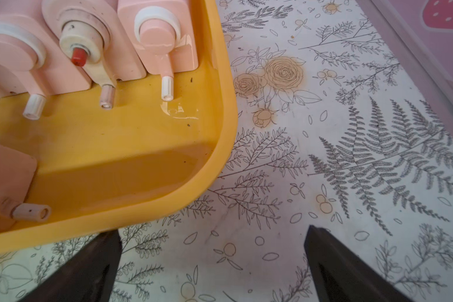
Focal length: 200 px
**Question:** what's the forward distance to the yellow tray at (x=128, y=162) from the fingertips along the approach axis
**Answer:** 8.0 centimeters

**Question:** Lateral offset, tool tip to the yellow tray at (x=128, y=162)?
**Answer:** Left by 7.5 centimeters

